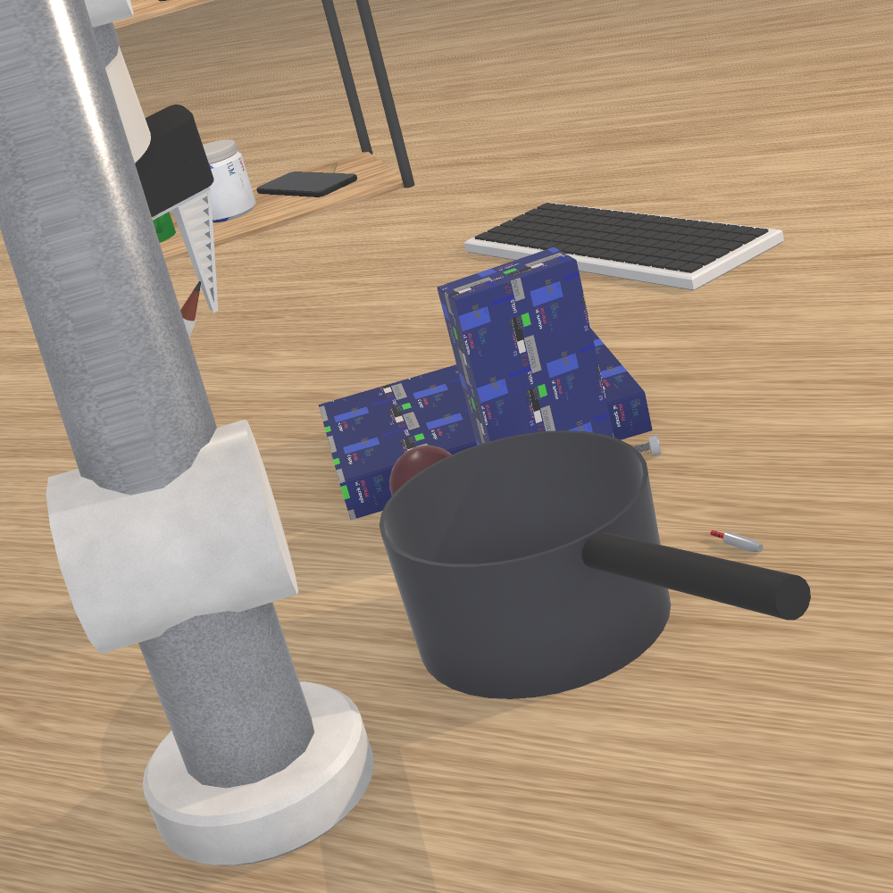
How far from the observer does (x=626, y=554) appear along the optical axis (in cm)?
82.7

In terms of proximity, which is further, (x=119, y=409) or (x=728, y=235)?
(x=728, y=235)

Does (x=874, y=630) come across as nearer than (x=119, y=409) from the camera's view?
No

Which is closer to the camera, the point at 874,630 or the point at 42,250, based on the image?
the point at 42,250

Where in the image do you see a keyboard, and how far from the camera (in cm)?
[630,243], 155.6 cm

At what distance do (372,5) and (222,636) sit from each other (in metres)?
3.10

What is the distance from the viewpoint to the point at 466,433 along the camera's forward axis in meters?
1.18

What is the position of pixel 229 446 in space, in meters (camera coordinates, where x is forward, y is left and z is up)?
(0.777, 0.112, 0.000)

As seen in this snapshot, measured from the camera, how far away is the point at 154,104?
3.12 meters

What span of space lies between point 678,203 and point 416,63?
1.27 metres

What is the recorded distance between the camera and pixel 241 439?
30.67 inches

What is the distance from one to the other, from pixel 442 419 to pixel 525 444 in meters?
0.22

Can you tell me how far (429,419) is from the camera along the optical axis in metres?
1.23

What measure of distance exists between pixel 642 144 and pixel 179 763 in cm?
129.5

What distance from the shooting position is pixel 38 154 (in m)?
0.74

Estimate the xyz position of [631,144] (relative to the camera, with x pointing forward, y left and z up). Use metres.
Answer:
(1.964, -0.241, 0.394)

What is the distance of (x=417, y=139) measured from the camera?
7.467 ft

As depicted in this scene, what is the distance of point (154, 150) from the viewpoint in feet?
3.39

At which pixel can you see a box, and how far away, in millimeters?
(526, 348), 1030 millimeters
